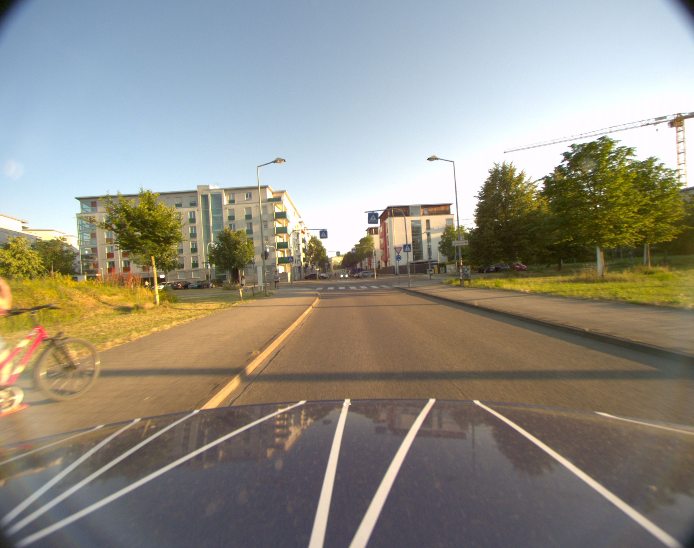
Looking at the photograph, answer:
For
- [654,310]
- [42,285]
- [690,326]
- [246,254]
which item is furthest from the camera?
[246,254]

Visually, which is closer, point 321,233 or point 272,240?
point 321,233

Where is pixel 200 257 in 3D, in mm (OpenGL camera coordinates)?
(-27741, 3179, -47460)

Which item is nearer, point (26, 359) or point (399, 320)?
point (26, 359)

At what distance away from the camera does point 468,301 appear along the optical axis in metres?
11.0

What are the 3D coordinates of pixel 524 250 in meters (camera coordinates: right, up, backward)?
(15.39, 2.00, -21.75)

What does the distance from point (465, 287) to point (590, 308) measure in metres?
8.22

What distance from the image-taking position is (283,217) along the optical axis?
46.8 m

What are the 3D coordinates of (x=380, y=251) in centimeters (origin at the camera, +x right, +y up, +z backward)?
(882, 589, -6553)

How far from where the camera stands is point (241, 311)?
10631 mm

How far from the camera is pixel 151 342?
6093 mm

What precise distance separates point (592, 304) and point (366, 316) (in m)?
7.36

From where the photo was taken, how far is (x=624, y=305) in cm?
760

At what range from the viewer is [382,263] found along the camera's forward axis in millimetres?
63590

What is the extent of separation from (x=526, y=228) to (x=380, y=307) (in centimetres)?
1721

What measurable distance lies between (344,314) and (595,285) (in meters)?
13.6

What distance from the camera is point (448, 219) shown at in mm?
54836

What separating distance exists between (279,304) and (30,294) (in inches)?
366

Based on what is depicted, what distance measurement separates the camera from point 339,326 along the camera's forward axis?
24.9ft

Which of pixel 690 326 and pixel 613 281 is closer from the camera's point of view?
pixel 690 326

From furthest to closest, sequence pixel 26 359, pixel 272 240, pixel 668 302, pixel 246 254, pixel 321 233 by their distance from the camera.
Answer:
1. pixel 272 240
2. pixel 246 254
3. pixel 321 233
4. pixel 668 302
5. pixel 26 359

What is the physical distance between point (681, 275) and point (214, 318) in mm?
27760

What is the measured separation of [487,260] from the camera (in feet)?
78.6
